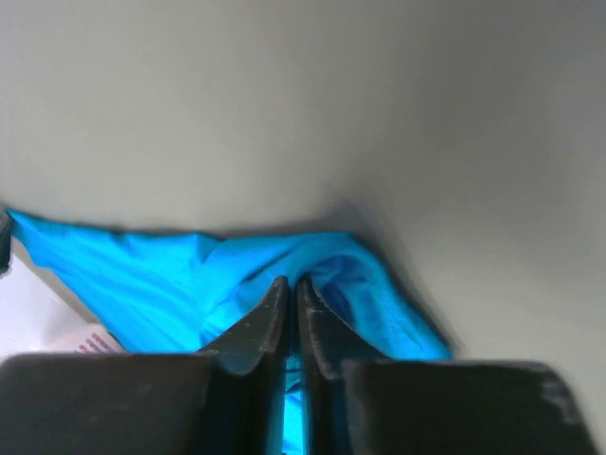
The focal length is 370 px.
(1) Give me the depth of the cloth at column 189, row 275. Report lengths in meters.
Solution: roughly 0.252 meters
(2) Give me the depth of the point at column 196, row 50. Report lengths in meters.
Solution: roughly 0.138 meters
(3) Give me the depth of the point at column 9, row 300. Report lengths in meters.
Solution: roughly 0.792 meters
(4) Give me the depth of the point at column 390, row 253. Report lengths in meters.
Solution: roughly 0.148 meters
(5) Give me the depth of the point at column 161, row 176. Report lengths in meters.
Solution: roughly 0.212 meters
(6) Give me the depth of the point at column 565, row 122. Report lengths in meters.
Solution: roughly 0.088 meters
